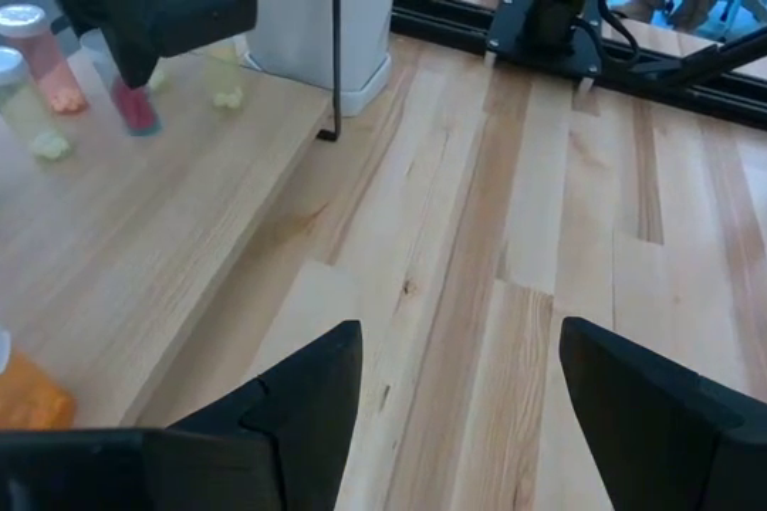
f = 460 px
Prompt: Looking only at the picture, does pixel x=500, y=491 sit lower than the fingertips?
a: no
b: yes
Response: b

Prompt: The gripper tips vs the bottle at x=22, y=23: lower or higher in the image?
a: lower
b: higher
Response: a

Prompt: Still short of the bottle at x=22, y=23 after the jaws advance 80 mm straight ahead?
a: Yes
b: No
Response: a

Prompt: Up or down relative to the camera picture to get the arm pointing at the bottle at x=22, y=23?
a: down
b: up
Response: b

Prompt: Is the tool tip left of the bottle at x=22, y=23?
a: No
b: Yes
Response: a

